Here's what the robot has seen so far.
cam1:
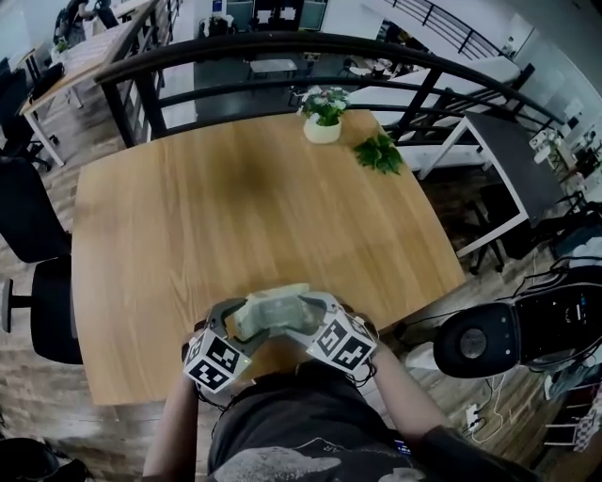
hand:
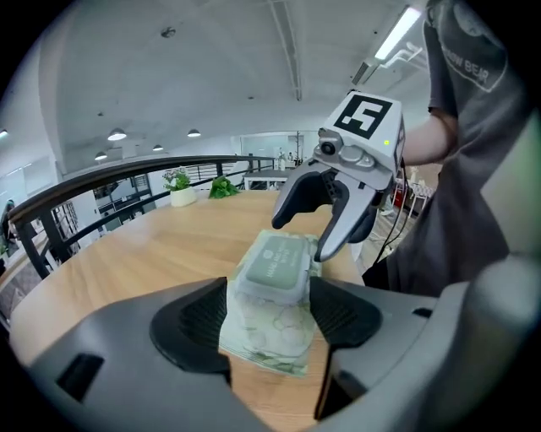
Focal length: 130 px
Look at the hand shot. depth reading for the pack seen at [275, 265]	5.4 inches
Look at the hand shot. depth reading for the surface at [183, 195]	21.2 inches
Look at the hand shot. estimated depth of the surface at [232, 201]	22.8 inches
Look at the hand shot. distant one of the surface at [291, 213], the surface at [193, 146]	the surface at [193, 146]
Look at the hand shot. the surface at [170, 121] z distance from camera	129.2 inches
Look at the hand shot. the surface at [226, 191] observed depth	25.8 inches
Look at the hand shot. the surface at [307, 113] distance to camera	163.7 inches
